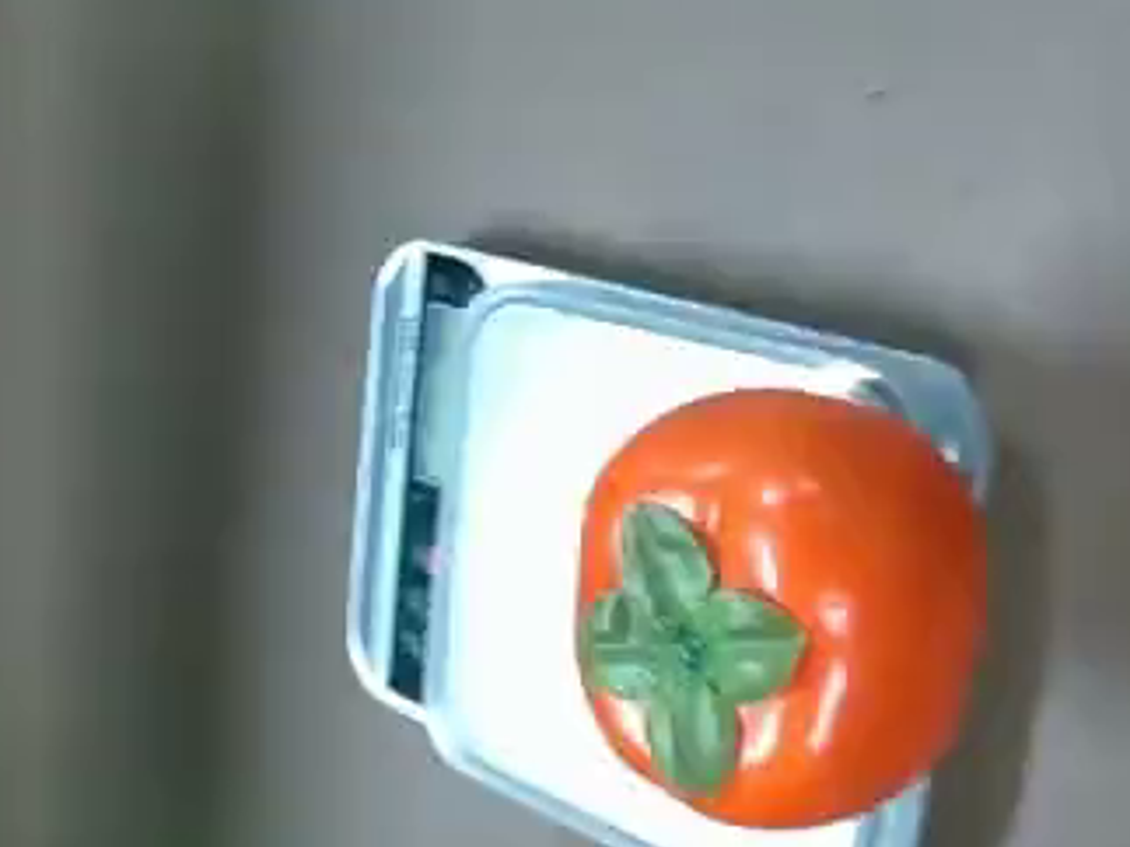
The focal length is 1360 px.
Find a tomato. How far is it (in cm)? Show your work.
Position in the image: (781, 575)
Edge pixels: (755, 825), (803, 394)
Apparent size = √((803 − 755)² + (825 − 394)²) = 434 px
Physical size ≈ 8.2 cm
Depth = focal length × physical size ÷ apparent size = 1360 × 8.2 ÷ 434 = 25.7 cm
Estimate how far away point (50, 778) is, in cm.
58.4
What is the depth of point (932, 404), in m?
0.303
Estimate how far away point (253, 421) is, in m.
0.477
